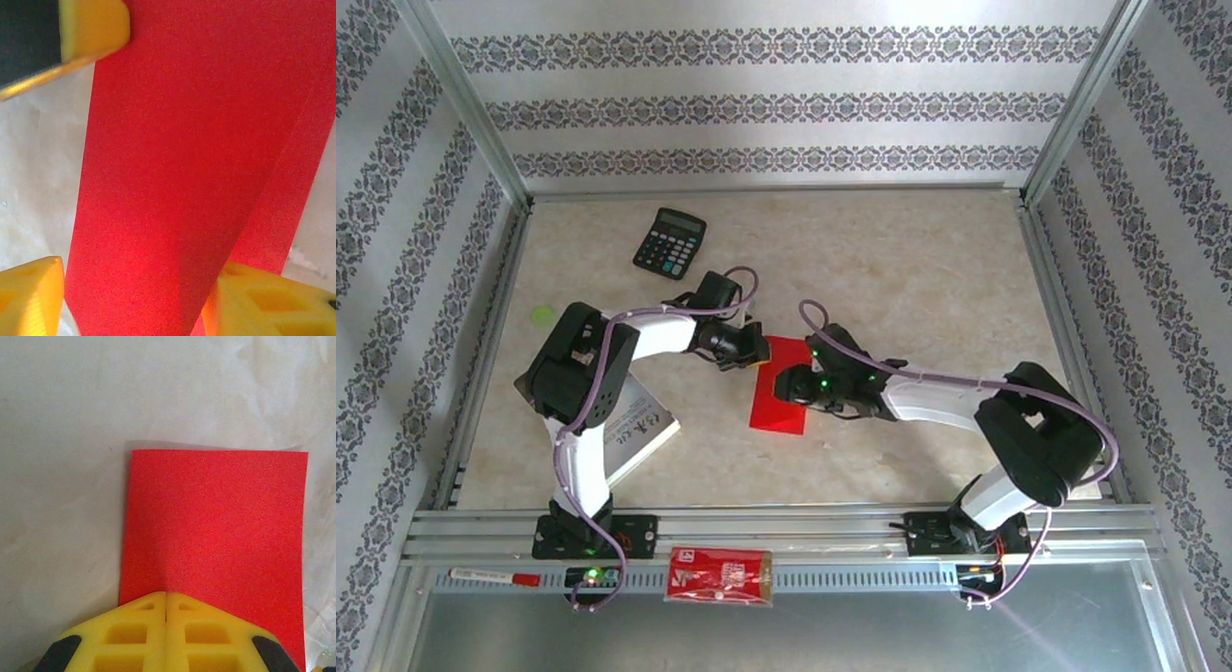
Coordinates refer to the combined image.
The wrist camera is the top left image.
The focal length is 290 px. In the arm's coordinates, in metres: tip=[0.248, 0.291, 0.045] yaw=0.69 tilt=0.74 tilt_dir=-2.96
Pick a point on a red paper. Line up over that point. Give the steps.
Red paper: pixel (189, 151)
Spot straight below the gripper: (179, 241)
Offset right in the picture ≈ 0.003 m
Offset up in the picture ≈ 0.037 m
Picture right, in the arm's axes = (cos(yaw), sin(yaw)) = (cos(0.69), sin(0.69)) = (0.771, 0.637)
Picture up, in the arm's axes = (-sin(yaw), cos(yaw)) = (-0.637, 0.771)
Move = offset right × picture right + offset up × picture up = 0.003 × (0.771, 0.637) + 0.037 × (-0.637, 0.771) = (-0.021, 0.030) m
New position = tip + move = (0.248, 0.291) + (-0.021, 0.030) = (0.227, 0.321) m
Length of the move = √((-0.021)² + 0.030²) = 0.037 m
Lined up already (within 0.02 m)? 0.037 ≥ 0.02, so no
